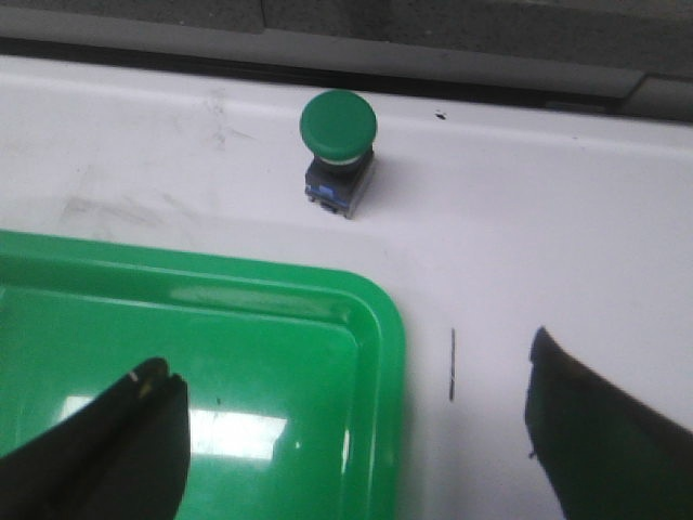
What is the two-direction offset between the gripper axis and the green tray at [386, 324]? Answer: Aligning the claw with the green tray at [386, 324] in the gripper frame takes 1.8 cm to the right and 6.1 cm down.
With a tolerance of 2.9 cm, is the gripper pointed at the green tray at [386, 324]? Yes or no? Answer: No
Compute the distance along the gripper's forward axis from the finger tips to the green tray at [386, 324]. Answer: The remaining forward travel before the fingers are even with the green tray at [386, 324] is 14.3 cm.
